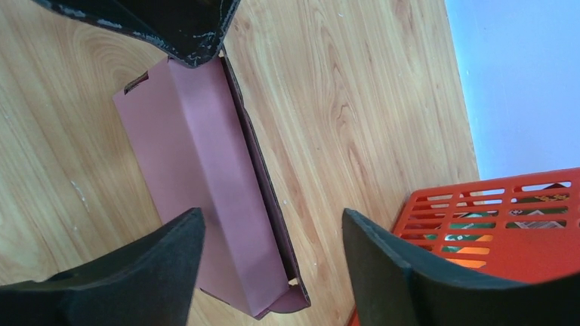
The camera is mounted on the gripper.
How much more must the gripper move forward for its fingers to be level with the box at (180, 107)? 28 mm
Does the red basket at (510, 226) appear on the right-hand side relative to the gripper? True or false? true
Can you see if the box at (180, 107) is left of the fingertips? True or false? true
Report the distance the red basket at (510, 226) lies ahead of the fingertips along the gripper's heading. 76 mm
